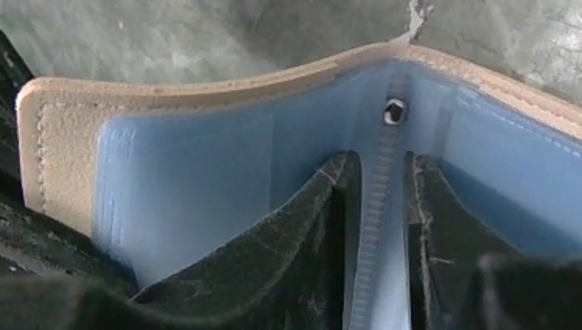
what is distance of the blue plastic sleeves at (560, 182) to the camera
12.7 cm
